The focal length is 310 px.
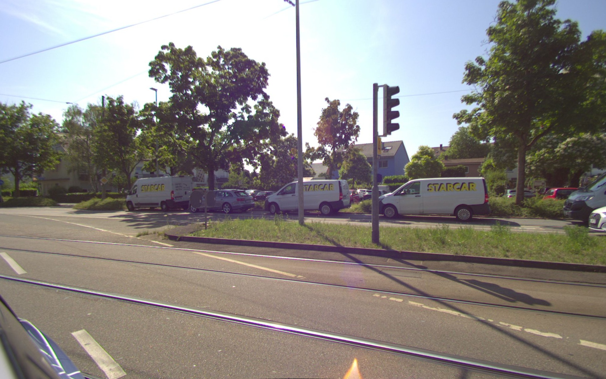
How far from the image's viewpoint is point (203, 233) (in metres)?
9.14

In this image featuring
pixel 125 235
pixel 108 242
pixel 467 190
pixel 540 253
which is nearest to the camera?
pixel 540 253

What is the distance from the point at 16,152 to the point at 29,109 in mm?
7190

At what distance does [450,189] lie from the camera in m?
14.0

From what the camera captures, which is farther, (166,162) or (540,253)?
(166,162)

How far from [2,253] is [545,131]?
20832mm

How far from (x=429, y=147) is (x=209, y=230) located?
37.7m

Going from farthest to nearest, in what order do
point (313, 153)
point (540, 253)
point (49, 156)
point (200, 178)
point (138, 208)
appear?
point (200, 178) > point (49, 156) > point (138, 208) > point (313, 153) > point (540, 253)

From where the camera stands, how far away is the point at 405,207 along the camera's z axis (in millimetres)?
14914

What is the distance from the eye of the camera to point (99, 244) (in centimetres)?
877

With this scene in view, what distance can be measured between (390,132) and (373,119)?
1.61 ft

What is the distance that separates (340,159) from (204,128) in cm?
1237

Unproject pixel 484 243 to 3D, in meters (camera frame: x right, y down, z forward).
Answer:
(3.99, 1.15, 6.74)

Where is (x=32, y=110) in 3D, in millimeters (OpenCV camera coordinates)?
(-32659, -9280, 38770)

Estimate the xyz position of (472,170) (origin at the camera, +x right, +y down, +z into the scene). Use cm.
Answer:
(3918, -404, 7073)

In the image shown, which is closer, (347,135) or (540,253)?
(540,253)

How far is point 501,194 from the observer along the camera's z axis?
15058mm

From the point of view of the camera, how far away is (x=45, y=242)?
9.19 metres

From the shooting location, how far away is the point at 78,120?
42.9 metres

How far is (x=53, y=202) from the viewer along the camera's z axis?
135 feet

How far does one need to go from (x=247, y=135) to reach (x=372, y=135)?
17.2 m

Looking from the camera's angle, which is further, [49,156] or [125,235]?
[49,156]

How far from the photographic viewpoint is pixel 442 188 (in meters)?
14.1
